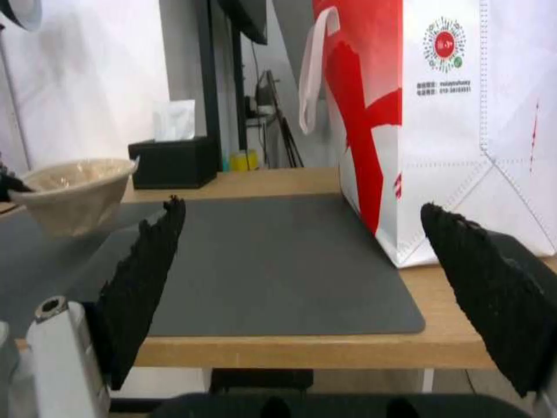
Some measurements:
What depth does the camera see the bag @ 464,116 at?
12.5 inches

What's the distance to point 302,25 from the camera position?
69.9 inches

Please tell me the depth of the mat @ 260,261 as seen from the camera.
16.0 inches

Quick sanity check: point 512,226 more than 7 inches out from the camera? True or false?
true

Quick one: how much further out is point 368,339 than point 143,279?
7.2 inches

